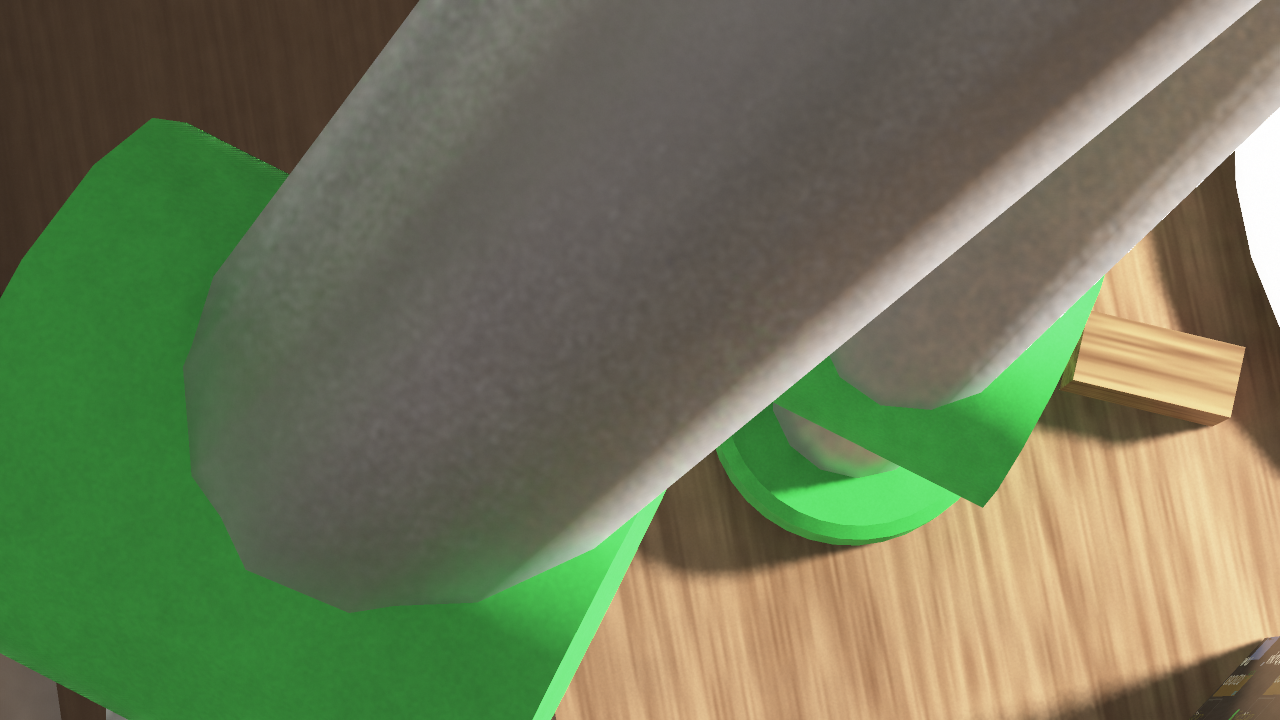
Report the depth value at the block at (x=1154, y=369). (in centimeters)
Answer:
About 79cm.
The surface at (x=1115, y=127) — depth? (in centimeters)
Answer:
About 33cm.
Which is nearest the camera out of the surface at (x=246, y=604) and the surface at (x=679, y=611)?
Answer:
The surface at (x=246, y=604).
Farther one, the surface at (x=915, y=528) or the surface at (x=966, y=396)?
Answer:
The surface at (x=915, y=528).
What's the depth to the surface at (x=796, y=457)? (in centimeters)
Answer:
About 78cm.
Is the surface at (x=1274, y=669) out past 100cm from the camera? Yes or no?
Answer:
No.
